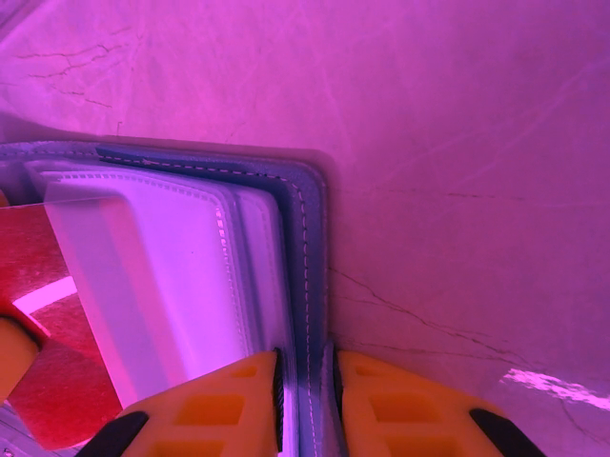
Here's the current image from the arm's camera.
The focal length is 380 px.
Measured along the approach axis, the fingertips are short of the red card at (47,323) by 1.3 centimeters.
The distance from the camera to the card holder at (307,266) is 7.8 centimeters.
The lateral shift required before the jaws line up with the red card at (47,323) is 7.2 centimeters to the left.
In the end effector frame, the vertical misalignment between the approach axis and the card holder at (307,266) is 3.1 centimeters up.
